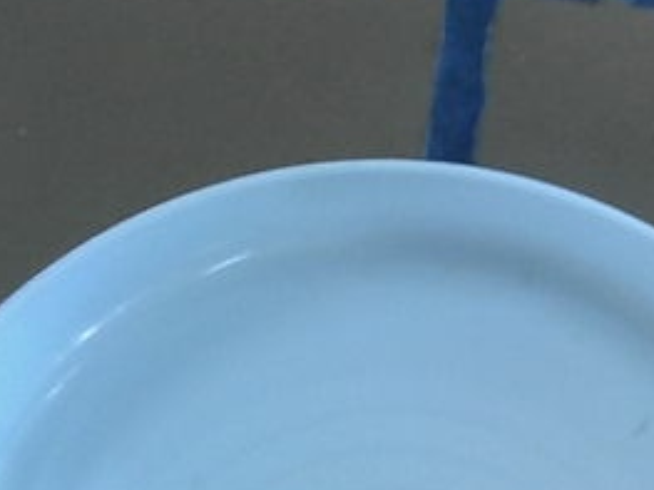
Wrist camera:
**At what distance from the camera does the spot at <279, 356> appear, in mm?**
I'd say 205 millimetres.

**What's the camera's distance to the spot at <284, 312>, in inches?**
Roughly 8.0 inches.

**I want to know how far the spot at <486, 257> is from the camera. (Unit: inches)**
About 7.6 inches.

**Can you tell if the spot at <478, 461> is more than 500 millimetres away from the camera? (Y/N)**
N.

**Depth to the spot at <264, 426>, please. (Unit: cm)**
It's roughly 20.6 centimetres from the lens.

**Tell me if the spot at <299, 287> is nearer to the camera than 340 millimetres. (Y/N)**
Y.

